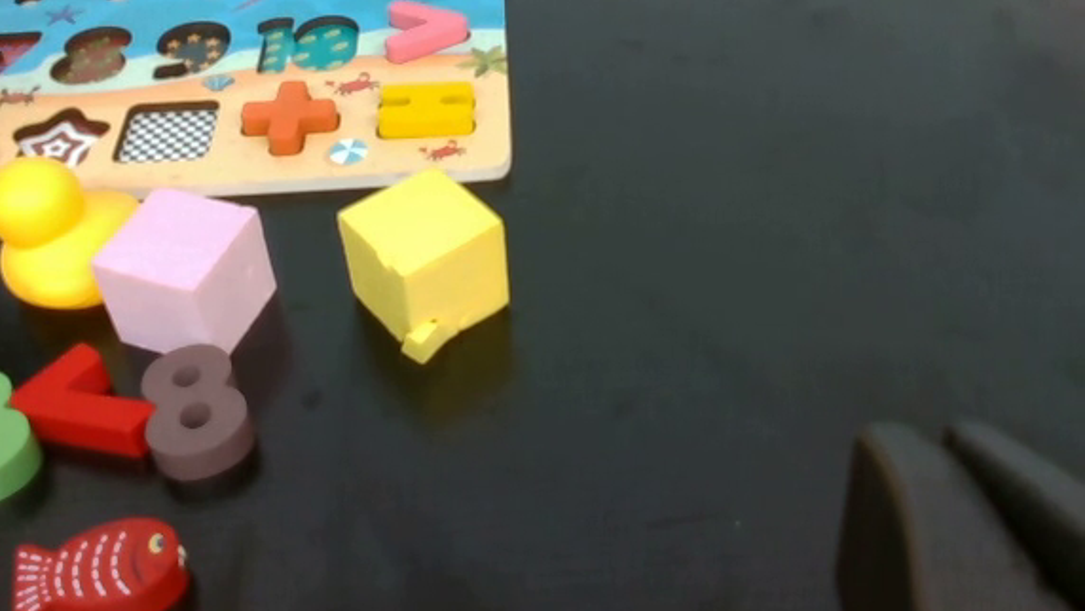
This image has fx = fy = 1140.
Would you say the pink cube @ [184, 276] is narrower than 58 mm? -> yes
Is it left or right that the board @ [109, 54] needs to move in order to be horizontally centred in the image? -> right
The board @ [109, 54] doesn't move. Which direction in the frame, up or down, does the pink cube @ [184, 276] have to travel to reach it? -> up
Must the pink cube @ [184, 276] go left or right to be in the horizontal centre of the picture? -> right
